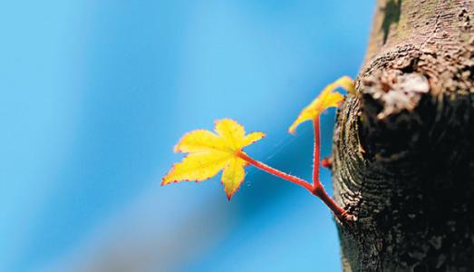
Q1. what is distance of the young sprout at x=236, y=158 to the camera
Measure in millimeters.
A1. Around 210 millimeters

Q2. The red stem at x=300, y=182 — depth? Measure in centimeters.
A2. Around 19.8 centimeters

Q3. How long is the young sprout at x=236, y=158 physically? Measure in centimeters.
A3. Around 6.1 centimeters

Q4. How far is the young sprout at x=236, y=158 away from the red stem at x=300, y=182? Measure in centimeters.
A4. Around 2.2 centimeters

